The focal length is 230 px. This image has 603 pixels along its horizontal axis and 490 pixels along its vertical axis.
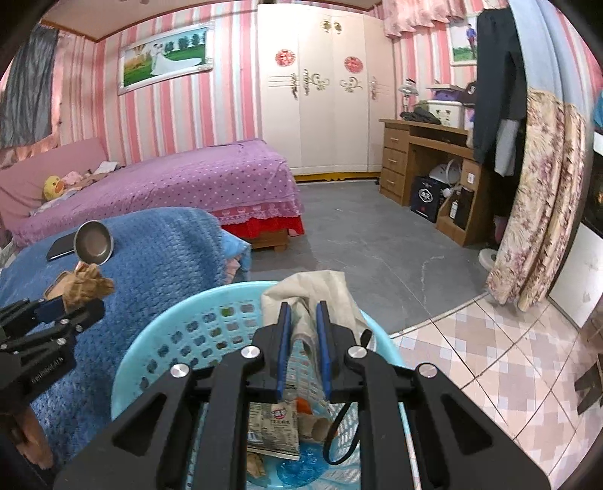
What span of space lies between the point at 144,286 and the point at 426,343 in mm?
844

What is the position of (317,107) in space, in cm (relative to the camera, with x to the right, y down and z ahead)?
(16.5, -146.0, 210.3)

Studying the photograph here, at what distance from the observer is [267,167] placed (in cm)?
99.5

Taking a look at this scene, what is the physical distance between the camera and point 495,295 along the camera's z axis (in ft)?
2.470

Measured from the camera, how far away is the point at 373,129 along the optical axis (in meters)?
2.335

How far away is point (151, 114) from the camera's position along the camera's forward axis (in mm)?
2113

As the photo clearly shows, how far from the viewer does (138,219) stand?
407 millimetres

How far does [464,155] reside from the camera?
3.500 ft

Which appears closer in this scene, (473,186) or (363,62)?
(473,186)

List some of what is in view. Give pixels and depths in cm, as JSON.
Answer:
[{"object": "basket", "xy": [166, 339], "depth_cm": 20.0}, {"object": "pale beige crumpled wrapper", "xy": [339, 292], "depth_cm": 13.0}, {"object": "printed packet", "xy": [275, 426], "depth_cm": 24.5}, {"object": "purple bed", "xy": [169, 184], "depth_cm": 91.2}]

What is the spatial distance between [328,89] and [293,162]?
0.902 metres

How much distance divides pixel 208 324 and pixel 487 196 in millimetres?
1560

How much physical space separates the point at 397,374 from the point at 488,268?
1.387 meters

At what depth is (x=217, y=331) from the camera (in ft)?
0.827

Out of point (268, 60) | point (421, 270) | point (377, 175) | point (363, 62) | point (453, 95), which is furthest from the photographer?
point (377, 175)

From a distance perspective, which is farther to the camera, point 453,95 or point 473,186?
point 453,95

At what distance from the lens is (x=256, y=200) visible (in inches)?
40.61

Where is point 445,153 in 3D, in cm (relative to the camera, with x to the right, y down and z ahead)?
(115.0, -75.2, 149.3)
